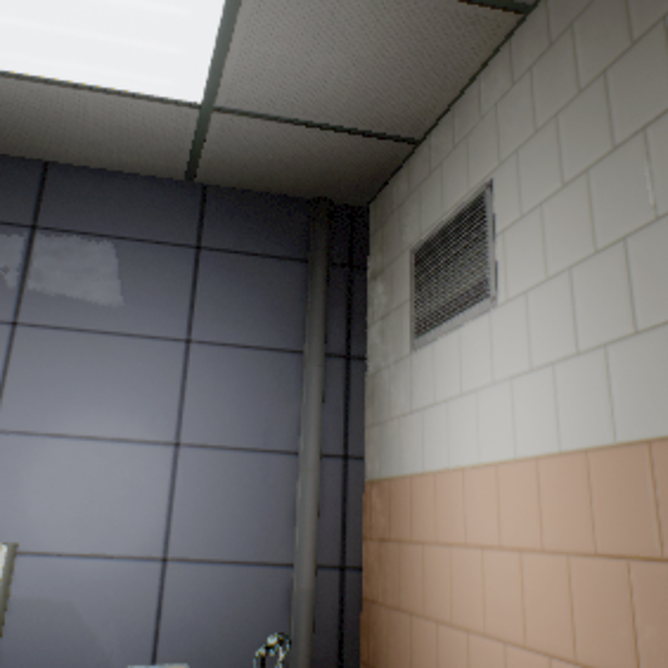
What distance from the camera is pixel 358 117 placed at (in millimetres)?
3197

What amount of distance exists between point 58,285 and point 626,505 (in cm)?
271

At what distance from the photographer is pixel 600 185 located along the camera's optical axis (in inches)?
81.2

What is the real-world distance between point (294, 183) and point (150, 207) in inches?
29.9

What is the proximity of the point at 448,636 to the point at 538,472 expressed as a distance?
2.69 feet

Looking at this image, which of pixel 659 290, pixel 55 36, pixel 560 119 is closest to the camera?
pixel 659 290

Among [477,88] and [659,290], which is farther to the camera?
[477,88]

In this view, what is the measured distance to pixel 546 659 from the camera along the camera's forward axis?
2205mm

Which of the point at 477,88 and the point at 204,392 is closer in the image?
the point at 477,88

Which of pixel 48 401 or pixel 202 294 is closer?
pixel 48 401

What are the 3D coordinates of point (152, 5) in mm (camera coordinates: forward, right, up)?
(2484, -639, 1161)

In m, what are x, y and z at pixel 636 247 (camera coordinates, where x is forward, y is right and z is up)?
(1.91, 0.74, 0.23)

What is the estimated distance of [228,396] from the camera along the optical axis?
373cm

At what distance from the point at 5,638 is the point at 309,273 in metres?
2.08

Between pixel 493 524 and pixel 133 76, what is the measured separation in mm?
2130

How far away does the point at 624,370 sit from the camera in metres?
1.93

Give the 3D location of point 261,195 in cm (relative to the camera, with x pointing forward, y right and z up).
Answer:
(399, -40, 77)

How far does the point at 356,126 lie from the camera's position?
3.28 meters

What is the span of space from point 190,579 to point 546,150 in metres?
2.39

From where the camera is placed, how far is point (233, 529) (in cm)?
361

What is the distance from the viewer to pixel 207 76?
115 inches

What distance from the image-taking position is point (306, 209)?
4051 millimetres

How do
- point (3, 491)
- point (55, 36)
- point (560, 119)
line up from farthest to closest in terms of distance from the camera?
1. point (3, 491)
2. point (55, 36)
3. point (560, 119)
